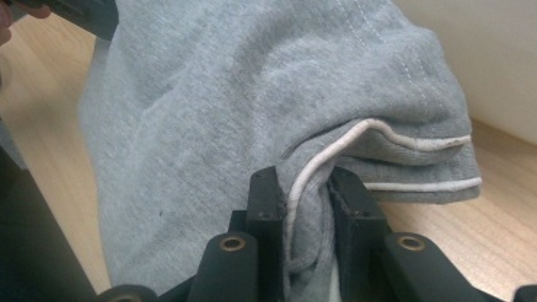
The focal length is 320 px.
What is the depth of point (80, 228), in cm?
22.0
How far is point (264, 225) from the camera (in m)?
0.072
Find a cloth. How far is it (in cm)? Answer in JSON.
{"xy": [238, 86], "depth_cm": 10.7}
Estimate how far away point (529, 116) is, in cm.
18.5
